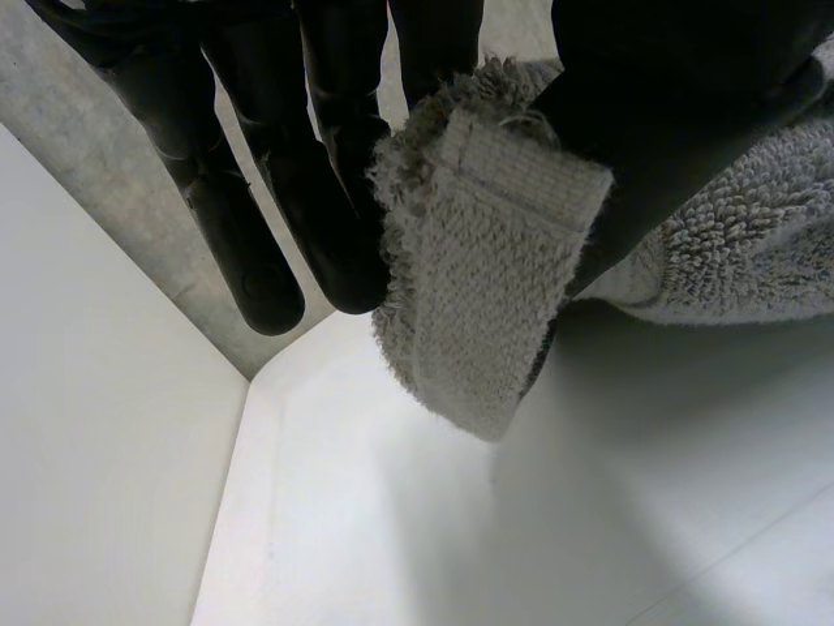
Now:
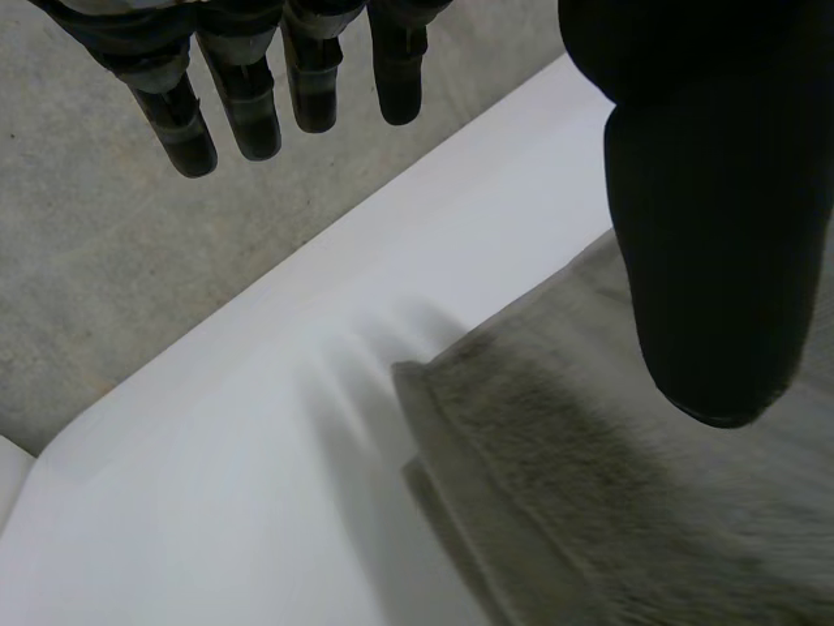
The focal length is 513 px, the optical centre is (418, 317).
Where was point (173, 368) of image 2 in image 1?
[351, 317]
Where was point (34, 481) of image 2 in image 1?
[255, 393]
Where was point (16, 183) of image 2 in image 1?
[252, 180]
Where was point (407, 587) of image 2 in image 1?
[544, 400]
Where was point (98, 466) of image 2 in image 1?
[306, 378]
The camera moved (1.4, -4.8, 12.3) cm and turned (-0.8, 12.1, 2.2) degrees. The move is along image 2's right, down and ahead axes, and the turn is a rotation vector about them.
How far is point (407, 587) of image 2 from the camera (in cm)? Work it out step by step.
Match in image 1: (544, 400)
Lens distortion: small
Corrected for the turn = (544, 400) rotated by (0.8, -12.1, -2.2) degrees = (436, 388)
Shift in y = 388 - 587 = -199 px
Pixels from centre = 388 - 317 = 71 px
Depth = (focal length · move down - pixels from centre · move ahead) / shift = (513 · (-4.8) - 71 · 12.3) / (-199) = (-2462.4 - 873.3) / (-199) = -3335.7 / (-199) = 16.8 cm
